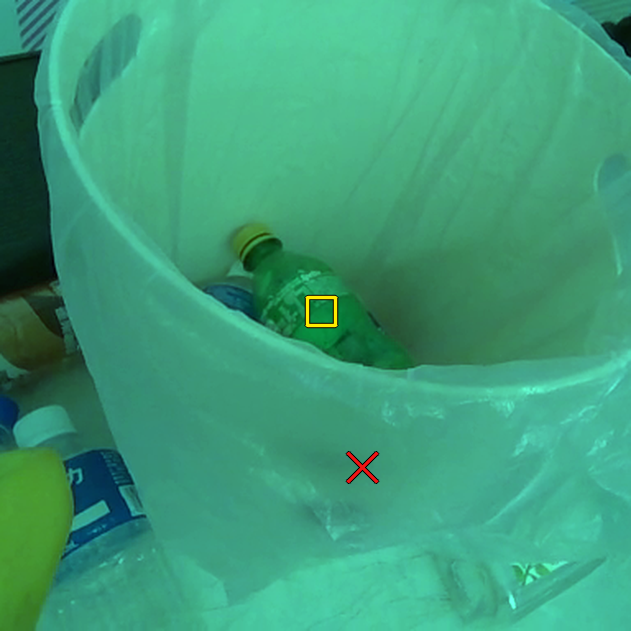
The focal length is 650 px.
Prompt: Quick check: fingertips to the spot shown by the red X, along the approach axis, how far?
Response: 62 millimeters

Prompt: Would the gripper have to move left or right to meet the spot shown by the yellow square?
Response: left

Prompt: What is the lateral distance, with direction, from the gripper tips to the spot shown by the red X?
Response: left 7 millimeters

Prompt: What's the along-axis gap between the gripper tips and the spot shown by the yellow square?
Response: 280 millimeters

